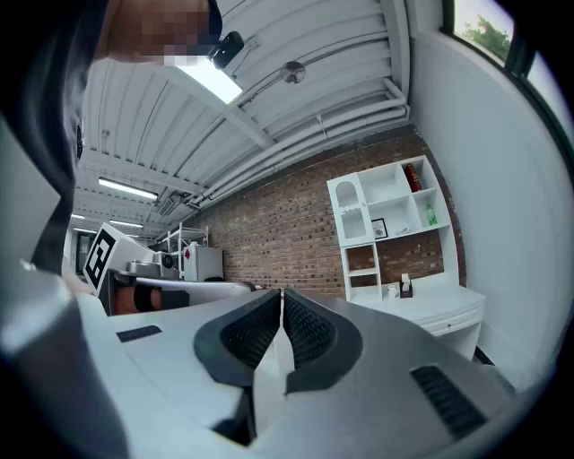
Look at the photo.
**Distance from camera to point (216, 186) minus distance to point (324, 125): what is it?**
~0.95 meters

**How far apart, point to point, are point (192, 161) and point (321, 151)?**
~2.21 meters

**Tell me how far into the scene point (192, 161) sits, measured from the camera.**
~2.06 meters

